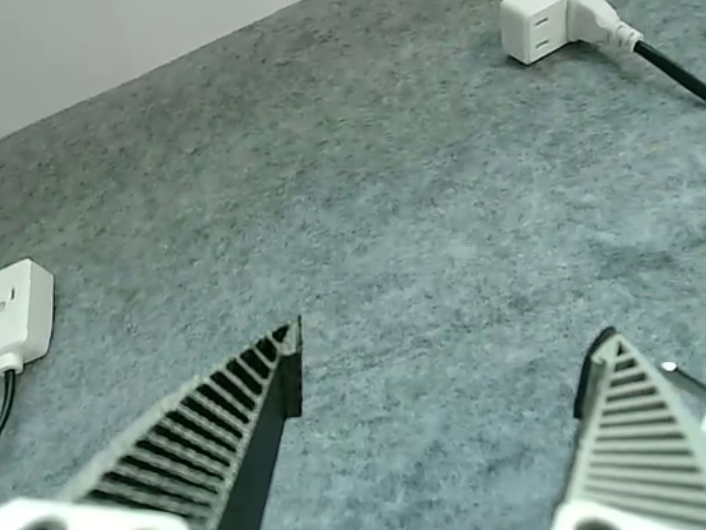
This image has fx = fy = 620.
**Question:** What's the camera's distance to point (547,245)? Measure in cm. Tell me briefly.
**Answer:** Approximately 24.0 cm.

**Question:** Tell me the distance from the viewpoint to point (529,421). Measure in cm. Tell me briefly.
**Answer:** Close to 20.4 cm.

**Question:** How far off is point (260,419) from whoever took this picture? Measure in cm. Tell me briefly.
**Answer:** Close to 10.4 cm.

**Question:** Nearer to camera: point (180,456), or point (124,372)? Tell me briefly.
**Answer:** Going with point (180,456).

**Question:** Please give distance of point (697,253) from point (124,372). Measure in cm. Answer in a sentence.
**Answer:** It comes to 22.2 cm.

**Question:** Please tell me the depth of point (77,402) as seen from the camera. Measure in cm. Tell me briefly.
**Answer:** 26.3 cm or so.

